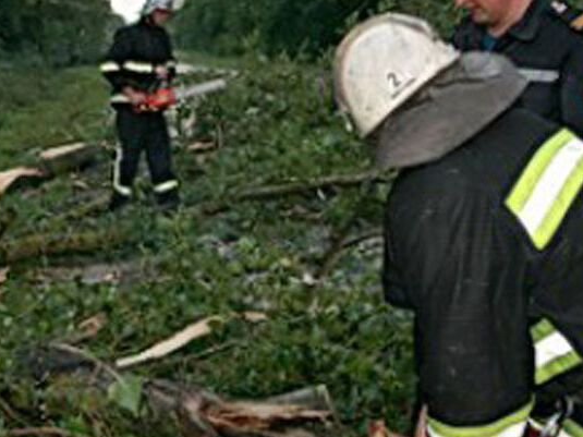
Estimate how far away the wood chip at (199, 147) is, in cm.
1030.5
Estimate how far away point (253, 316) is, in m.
4.502
